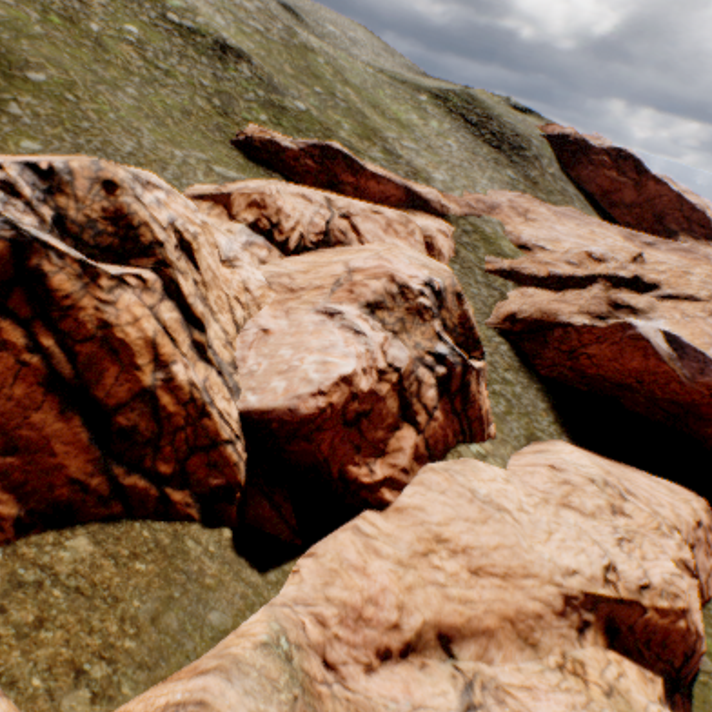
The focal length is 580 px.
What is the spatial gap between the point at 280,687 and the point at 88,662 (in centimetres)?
494

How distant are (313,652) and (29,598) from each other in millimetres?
8127

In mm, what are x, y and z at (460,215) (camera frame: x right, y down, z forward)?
(8340, -11674, 49451)

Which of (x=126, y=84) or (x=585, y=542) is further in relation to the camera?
(x=126, y=84)

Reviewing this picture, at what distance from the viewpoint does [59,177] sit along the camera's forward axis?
18259mm

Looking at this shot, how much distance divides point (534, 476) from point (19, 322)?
21.8 meters

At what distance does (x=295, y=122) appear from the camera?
47.3 m

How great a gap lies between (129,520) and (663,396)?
32.3 metres

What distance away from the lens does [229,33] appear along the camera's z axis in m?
52.1

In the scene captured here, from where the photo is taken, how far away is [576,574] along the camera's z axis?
73.0 feet

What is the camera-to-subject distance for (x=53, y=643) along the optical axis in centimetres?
1398

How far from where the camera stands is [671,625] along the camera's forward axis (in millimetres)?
22144

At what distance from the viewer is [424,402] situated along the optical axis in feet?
79.5

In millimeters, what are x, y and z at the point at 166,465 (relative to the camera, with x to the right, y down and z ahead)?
(-6094, 3492, 17916)

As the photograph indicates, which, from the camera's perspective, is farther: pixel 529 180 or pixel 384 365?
pixel 529 180

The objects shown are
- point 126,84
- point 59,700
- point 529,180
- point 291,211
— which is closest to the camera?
point 59,700

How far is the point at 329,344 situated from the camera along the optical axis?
73.9 feet

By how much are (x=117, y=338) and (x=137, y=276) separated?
229 cm

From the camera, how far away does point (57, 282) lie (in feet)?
52.6

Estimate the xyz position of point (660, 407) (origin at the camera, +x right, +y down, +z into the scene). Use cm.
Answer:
(1868, 321, 3891)

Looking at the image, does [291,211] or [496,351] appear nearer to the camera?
[291,211]

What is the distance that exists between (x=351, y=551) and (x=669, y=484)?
21.1 meters

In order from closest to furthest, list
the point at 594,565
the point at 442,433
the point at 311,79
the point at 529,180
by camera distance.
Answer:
the point at 594,565, the point at 442,433, the point at 311,79, the point at 529,180
